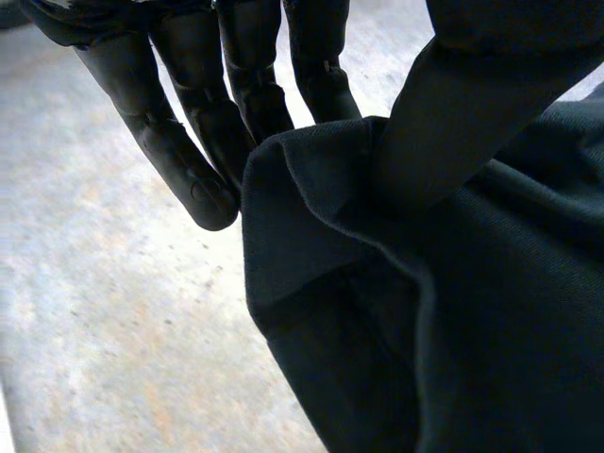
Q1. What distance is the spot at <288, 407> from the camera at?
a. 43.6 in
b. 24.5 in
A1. b

